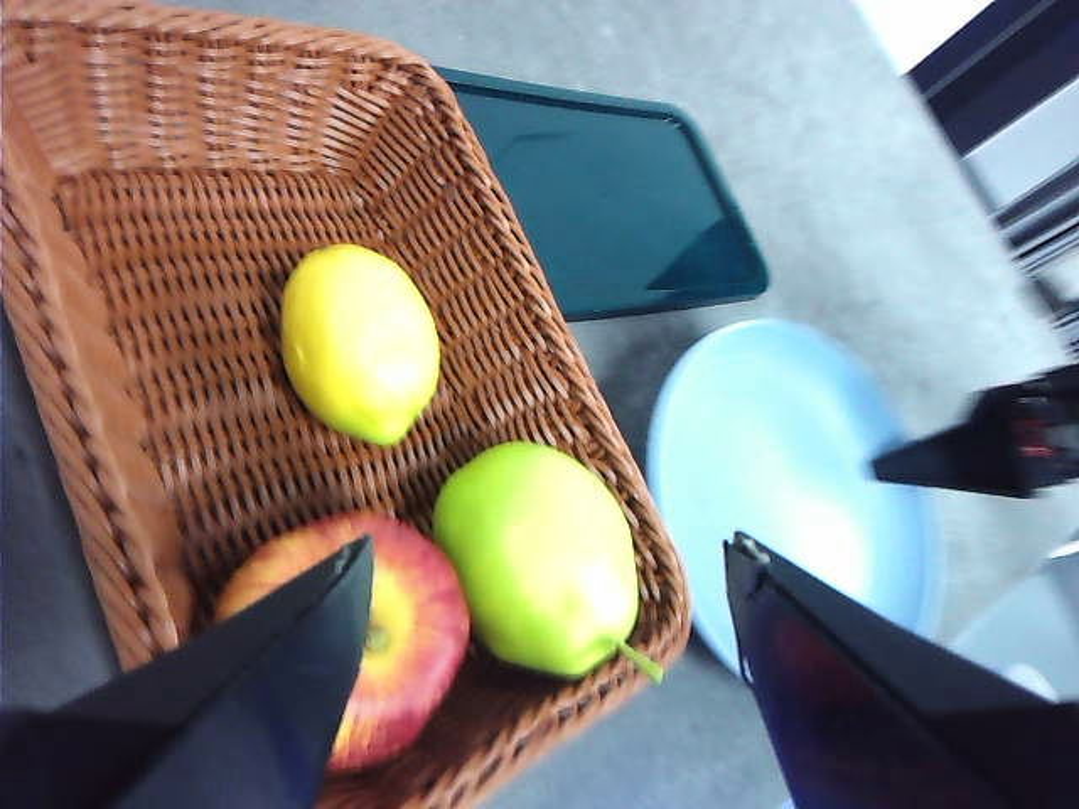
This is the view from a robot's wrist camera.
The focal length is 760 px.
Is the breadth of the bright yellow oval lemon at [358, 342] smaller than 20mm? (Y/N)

N

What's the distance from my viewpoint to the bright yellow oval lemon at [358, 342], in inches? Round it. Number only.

11

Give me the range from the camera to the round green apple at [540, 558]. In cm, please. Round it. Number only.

25

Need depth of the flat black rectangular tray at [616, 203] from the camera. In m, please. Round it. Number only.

0.50

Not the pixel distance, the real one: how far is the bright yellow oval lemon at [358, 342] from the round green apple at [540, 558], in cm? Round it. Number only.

10

